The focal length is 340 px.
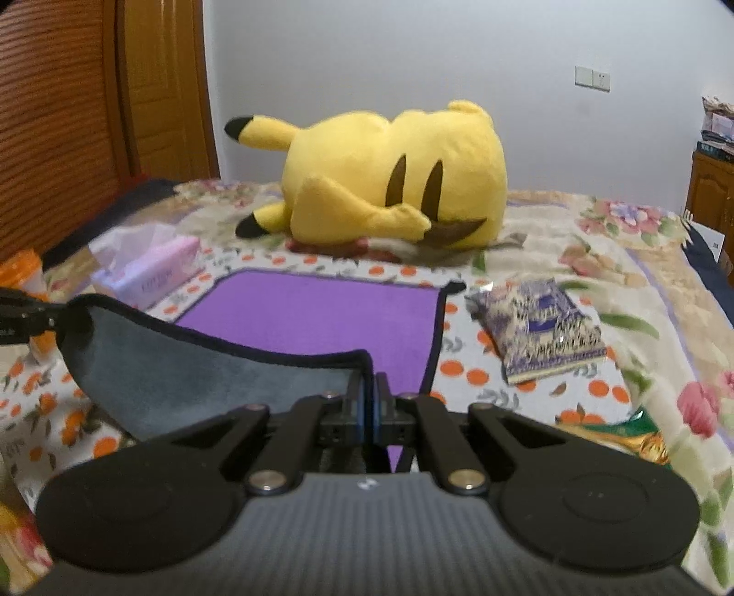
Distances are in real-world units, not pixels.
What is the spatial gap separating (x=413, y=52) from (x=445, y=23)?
0.697 feet

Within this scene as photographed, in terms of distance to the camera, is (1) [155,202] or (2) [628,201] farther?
(2) [628,201]

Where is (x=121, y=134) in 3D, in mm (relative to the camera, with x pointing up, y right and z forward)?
(499, -737, 720)

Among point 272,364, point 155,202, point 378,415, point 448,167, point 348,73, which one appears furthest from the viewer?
point 348,73

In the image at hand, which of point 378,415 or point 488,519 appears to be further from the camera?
point 378,415

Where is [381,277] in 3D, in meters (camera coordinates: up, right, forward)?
(0.032, 0.017, 0.440)

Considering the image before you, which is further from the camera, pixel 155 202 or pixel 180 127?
pixel 180 127

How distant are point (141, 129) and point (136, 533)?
182.1 cm

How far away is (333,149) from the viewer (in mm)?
504

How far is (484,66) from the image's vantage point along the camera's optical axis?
3.832 feet

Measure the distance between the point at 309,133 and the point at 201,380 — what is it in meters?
0.485

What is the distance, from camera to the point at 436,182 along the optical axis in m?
0.465

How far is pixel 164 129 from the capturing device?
136.7cm

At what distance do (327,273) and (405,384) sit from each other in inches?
8.93

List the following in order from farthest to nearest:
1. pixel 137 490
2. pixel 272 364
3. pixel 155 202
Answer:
pixel 155 202 → pixel 272 364 → pixel 137 490

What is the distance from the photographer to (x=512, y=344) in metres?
0.283

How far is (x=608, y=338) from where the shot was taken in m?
0.323

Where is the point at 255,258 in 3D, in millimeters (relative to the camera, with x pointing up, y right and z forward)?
(68, -178, 511)

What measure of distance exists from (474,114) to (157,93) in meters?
1.641

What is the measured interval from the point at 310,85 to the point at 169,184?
986mm

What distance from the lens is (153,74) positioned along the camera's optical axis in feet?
3.827

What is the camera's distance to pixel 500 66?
3.740ft

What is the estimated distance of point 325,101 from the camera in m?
1.479
